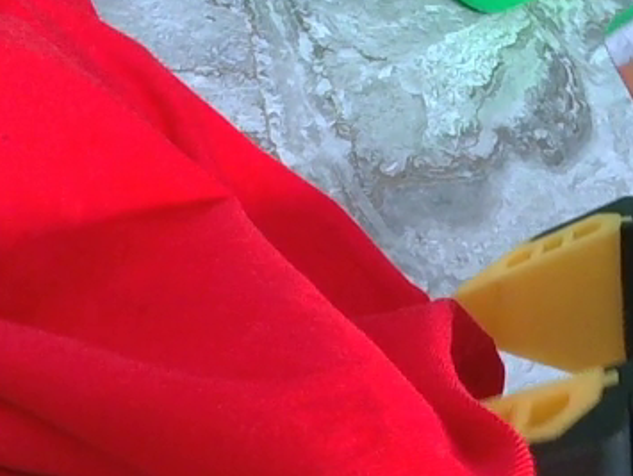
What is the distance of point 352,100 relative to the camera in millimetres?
343

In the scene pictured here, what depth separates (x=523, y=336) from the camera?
21.9 cm

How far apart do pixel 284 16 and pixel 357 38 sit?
0.040 metres

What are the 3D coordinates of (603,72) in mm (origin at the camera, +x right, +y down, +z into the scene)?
(197, -115, 467)

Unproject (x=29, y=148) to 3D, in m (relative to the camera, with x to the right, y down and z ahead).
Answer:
(-0.066, -0.020, 0.174)

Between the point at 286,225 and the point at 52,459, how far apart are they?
125mm

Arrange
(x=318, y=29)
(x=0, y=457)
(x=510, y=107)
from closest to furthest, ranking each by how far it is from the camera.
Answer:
(x=0, y=457) → (x=318, y=29) → (x=510, y=107)

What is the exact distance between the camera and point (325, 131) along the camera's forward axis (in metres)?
0.325

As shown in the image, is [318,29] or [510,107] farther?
[510,107]

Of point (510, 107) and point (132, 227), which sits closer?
point (132, 227)

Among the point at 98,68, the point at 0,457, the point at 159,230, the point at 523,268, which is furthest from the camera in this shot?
the point at 98,68

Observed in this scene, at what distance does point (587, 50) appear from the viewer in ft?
1.543

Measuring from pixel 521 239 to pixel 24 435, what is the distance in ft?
0.878

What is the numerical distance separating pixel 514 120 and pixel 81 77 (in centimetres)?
27.2

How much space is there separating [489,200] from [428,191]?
1.53 inches

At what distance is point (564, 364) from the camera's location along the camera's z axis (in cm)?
21.7

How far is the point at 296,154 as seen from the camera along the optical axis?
0.311 metres

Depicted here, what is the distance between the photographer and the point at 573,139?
1.363 feet

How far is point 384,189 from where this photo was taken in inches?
12.82

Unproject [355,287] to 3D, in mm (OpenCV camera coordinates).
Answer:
(14, 18, 250)

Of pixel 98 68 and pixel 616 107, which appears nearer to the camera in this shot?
pixel 98 68

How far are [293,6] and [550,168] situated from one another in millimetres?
166

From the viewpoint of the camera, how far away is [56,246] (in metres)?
0.170
